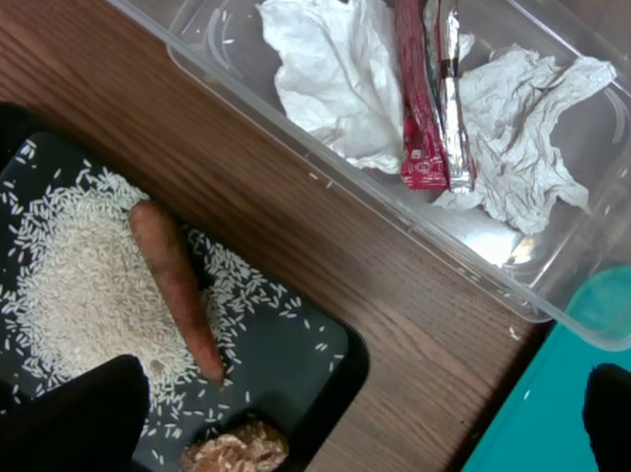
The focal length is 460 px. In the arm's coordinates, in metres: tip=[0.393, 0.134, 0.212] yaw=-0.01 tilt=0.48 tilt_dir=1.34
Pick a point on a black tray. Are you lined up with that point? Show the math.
Black tray: pixel (296, 345)
Where the gripper would land: (330, 272)
Offset right in the picture: about -0.023 m
Offset up in the picture: about -0.048 m
Picture right, in the arm's axes = (cos(yaw), sin(yaw)) = (cos(-0.01), sin(-0.01)) = (1.000, -0.010)
Picture up, in the arm's axes = (-sin(yaw), cos(yaw)) = (0.010, 1.000)
Move = offset right * picture right + offset up * picture up = -0.023 * (1.000, -0.010) + (-0.048) * (0.010, 1.000) = (-0.023, -0.048) m
New position = tip + move = (0.393, 0.134) + (-0.023, -0.048) = (0.370, 0.086) m
Length of the move = sqrt((-0.023)^2 + (-0.048)^2) = 0.053 m
Lined up (within 0.02 m)? 0.053 >= 0.02, so no
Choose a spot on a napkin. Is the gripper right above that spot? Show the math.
Napkin: pixel (337, 78)
Where the gripper would land: (330, 272)
Offset right in the picture: about 0.002 m
Offset up in the picture: about 0.126 m
Picture right, in the arm's axes = (cos(yaw), sin(yaw)) = (cos(-0.01), sin(-0.01)) = (1.000, -0.010)
Picture up, in the arm's axes = (-sin(yaw), cos(yaw)) = (0.010, 1.000)
Move = offset right * picture right + offset up * picture up = 0.002 * (1.000, -0.010) + 0.126 * (0.010, 1.000) = (0.003, 0.126) m
New position = tip + move = (0.393, 0.134) + (0.003, 0.126) = (0.396, 0.260) m
Length of the move = sqrt(0.003^2 + 0.126^2) = 0.126 m
Lined up (within 0.02 m)? 0.126 >= 0.02, so no
